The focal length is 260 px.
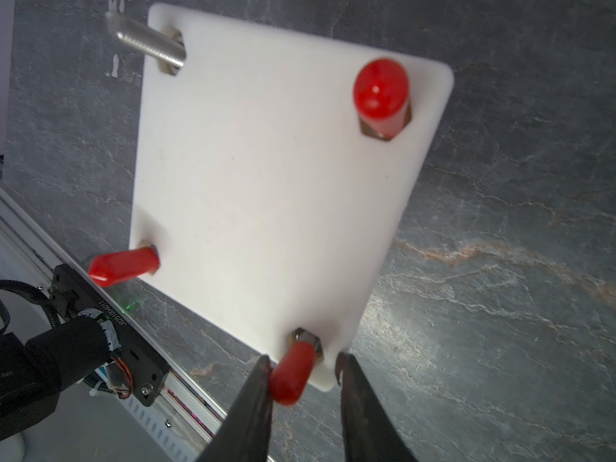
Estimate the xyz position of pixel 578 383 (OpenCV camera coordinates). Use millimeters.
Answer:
(168, 89, 166)

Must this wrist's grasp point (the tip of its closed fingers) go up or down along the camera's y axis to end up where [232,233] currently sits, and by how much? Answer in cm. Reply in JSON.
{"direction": "up", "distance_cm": 4.8}

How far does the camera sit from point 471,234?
169 millimetres

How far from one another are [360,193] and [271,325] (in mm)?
58

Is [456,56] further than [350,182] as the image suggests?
Yes

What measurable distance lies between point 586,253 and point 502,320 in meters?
0.058

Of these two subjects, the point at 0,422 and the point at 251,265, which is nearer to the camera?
the point at 251,265

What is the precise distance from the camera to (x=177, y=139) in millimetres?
101

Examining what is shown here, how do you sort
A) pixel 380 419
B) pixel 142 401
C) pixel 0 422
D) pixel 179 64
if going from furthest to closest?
pixel 142 401
pixel 0 422
pixel 179 64
pixel 380 419

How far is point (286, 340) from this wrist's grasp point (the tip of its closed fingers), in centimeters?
1.3

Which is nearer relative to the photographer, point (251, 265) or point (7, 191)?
point (251, 265)

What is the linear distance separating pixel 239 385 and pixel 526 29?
0.339 m

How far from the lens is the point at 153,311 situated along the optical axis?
0.965ft

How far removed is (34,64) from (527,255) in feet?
1.617

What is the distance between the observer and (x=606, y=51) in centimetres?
13.1

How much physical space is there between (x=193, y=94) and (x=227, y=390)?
0.278 meters

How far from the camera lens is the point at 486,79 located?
0.490 feet

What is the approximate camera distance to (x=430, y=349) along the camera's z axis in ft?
0.635

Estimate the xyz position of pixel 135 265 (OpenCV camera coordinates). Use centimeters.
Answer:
(-7.3, 1.4, 10.9)

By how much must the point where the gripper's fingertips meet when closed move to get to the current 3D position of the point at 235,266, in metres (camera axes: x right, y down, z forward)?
(-0.028, -0.036, 0.006)

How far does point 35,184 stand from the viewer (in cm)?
32.4

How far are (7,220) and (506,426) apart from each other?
0.609 meters

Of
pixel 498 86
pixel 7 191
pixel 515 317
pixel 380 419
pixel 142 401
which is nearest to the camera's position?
pixel 380 419

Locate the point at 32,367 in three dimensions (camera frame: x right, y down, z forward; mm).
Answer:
(-266, 122, 249)

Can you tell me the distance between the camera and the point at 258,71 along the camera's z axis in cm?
8.4

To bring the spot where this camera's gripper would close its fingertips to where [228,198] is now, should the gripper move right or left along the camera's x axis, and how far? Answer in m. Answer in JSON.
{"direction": "left", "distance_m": 0.029}

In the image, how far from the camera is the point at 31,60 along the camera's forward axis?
280 millimetres
